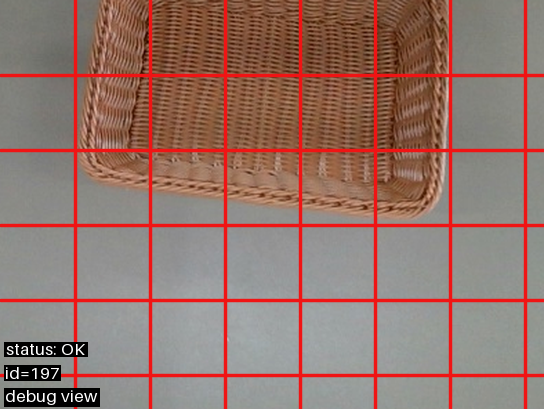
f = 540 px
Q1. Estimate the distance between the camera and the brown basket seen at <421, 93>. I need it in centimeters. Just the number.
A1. 52.9

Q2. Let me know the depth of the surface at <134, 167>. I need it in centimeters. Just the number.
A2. 52.3

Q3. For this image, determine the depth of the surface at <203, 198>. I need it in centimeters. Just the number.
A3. 50.5

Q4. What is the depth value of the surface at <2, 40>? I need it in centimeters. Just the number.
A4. 56.0

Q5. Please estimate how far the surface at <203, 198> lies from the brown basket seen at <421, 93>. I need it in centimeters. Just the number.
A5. 23.8

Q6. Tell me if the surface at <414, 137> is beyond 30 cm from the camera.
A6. yep

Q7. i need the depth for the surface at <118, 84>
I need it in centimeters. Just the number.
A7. 52.9

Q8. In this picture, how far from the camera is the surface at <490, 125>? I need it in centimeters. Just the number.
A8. 57.3

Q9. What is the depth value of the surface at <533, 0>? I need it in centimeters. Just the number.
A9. 58.5

